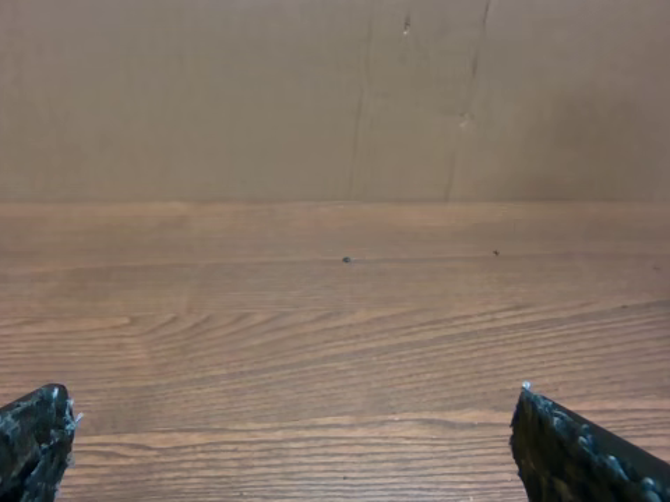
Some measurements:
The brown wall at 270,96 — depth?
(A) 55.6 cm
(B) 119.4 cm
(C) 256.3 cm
A
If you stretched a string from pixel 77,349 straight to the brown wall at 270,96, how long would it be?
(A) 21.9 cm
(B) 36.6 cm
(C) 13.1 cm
B
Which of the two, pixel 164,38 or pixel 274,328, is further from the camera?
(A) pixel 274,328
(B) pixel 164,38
B
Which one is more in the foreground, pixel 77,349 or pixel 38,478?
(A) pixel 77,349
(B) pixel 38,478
B
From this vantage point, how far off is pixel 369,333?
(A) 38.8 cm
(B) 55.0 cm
A
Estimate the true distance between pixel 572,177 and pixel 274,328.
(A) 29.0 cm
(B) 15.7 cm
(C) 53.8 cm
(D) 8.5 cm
C
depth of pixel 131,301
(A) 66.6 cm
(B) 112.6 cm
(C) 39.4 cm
C
